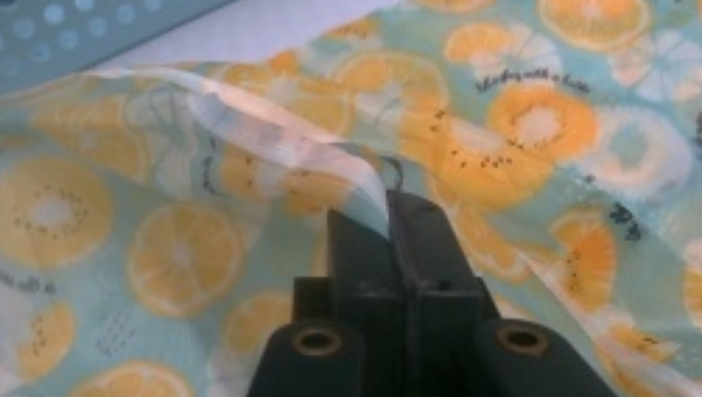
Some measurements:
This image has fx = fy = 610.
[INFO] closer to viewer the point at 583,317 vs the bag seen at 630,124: point at 583,317
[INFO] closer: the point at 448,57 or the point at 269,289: point at 269,289
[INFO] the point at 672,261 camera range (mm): 225
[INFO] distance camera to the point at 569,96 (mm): 273
